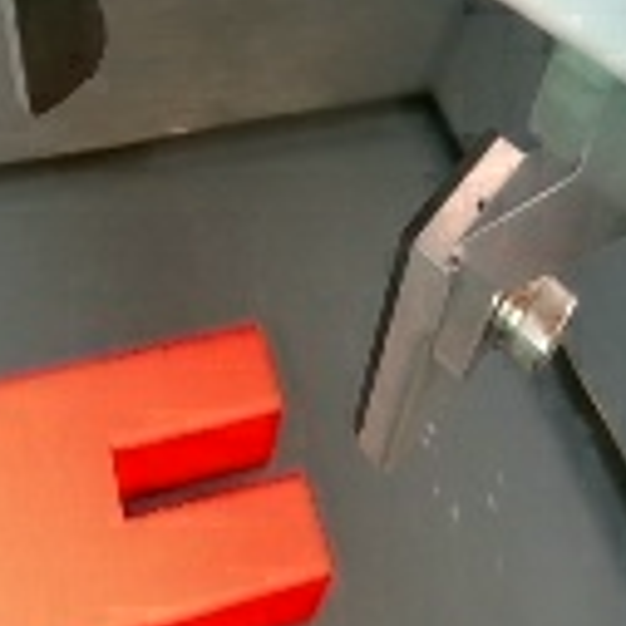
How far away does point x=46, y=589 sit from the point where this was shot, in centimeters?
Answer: Roughly 17.9 cm.
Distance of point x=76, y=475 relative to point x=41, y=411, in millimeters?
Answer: Roughly 18 mm.
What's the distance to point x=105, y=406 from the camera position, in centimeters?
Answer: Roughly 20.7 cm.
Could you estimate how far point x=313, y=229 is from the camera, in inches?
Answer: Roughly 11.4 in.
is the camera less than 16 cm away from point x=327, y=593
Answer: No.
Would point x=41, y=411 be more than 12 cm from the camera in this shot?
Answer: Yes.
